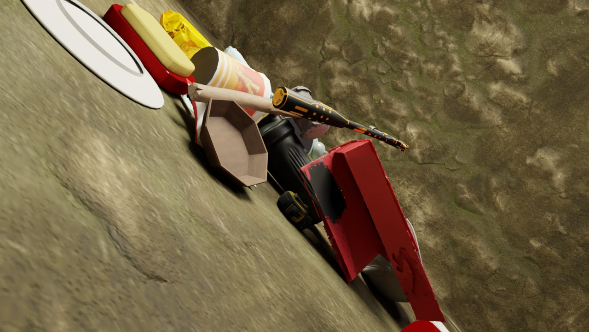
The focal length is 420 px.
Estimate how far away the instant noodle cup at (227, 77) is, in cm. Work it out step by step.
Edges: (198, 50), (270, 97)
True size across the view: about 15.7 cm
Size in the image = sqrt((270 - 198)^2 + (97 - 50)^2) = 86 px
Depth = focal length * true size / size in the image = 420 * 15.7 / 86 = 76.7 cm
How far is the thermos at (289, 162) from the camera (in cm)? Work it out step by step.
Edges: (289, 117), (312, 223)
True size across the view: about 20.7 cm
Size in the image = sqrt((312 - 289)^2 + (223 - 117)^2) = 108 px
Depth = focal length * true size / size in the image = 420 * 20.7 / 108 = 80.5 cm
